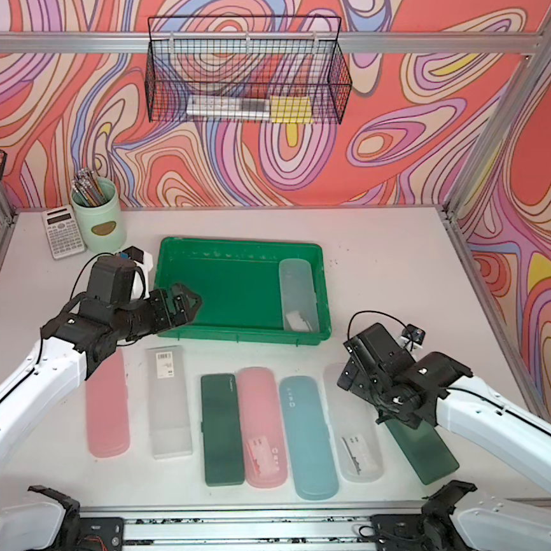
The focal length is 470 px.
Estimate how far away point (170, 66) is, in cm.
98.1
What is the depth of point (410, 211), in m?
1.271
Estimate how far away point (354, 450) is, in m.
0.830
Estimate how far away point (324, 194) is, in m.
1.246
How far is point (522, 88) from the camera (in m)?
0.973
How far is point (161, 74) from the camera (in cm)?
99.3
